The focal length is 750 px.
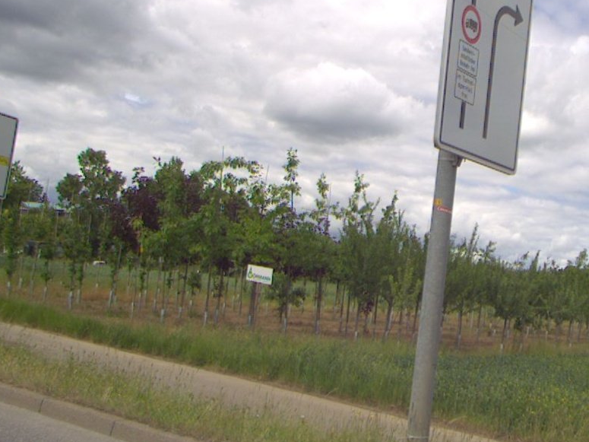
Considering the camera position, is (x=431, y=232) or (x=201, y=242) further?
(x=431, y=232)

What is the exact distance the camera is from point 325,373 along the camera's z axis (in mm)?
14895

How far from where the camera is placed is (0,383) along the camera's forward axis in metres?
7.62

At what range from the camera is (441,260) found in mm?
30215

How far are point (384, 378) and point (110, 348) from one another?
7.43 meters

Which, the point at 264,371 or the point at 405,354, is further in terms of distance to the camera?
the point at 405,354

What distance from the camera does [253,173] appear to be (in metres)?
23.8

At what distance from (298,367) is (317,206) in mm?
13249

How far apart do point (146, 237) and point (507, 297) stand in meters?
13.5

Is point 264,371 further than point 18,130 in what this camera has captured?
Yes

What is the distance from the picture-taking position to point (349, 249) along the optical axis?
25.3m

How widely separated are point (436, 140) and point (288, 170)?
21.2 m

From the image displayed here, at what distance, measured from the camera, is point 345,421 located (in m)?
12.0

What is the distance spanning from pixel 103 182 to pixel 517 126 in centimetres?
6379

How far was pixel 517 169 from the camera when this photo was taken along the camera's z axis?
6.75m

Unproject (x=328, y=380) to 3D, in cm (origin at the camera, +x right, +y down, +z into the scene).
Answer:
(70, 305, 1470)

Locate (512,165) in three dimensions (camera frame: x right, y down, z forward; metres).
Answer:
(1.94, -0.48, 6.53)

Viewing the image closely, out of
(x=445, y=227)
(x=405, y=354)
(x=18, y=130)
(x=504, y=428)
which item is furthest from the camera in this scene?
(x=445, y=227)

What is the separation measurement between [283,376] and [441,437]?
4.66 m

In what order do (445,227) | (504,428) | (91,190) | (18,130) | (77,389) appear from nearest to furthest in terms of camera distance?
(77,389)
(18,130)
(504,428)
(445,227)
(91,190)

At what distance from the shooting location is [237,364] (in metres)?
16.2

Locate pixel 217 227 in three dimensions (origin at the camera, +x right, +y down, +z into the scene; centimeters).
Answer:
(-222, 21, 2311)

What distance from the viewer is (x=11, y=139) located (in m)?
10.00
